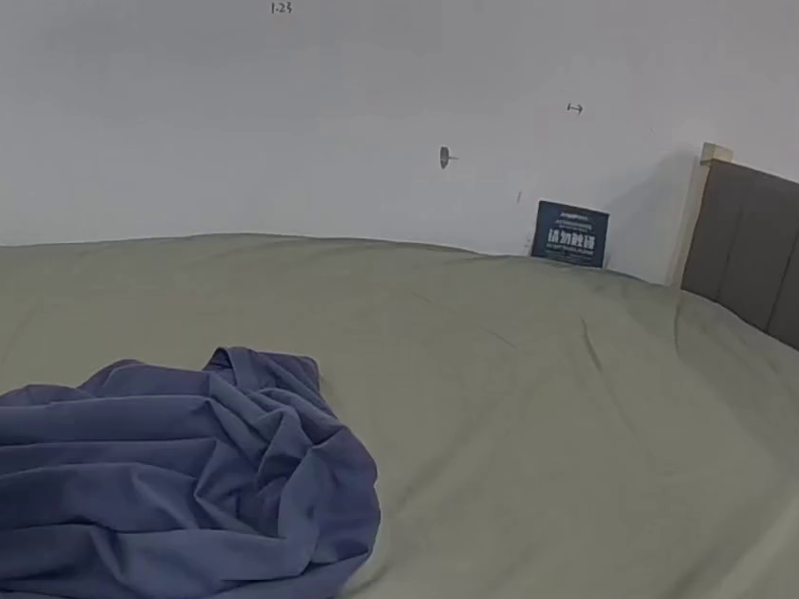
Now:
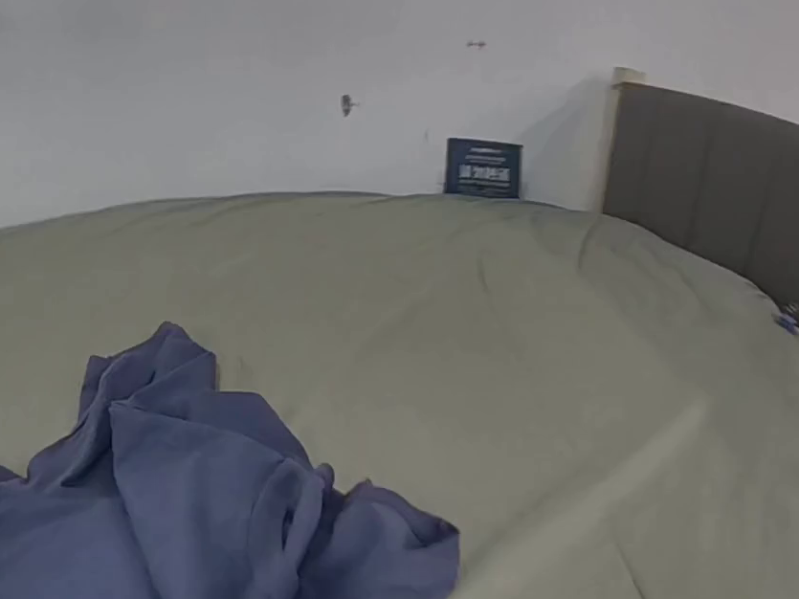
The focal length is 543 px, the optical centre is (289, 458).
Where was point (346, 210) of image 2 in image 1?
[443, 264]
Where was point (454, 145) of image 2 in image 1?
[544, 209]
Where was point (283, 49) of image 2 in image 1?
[386, 94]
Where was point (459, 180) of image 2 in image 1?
[547, 244]
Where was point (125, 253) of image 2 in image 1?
[226, 284]
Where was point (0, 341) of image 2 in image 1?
[101, 360]
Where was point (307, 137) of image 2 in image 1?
[402, 186]
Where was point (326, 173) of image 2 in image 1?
[417, 225]
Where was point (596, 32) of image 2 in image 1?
[686, 106]
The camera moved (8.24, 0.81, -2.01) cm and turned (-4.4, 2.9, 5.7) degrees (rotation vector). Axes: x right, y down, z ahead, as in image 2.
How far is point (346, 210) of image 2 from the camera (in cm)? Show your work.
In image 1: (443, 264)
Lens distortion: too large to triangulate
Depth ≈ 85.9 cm
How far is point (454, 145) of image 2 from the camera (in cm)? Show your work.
In image 1: (544, 209)
Lens distortion: too large to triangulate
Depth ≈ 100.4 cm
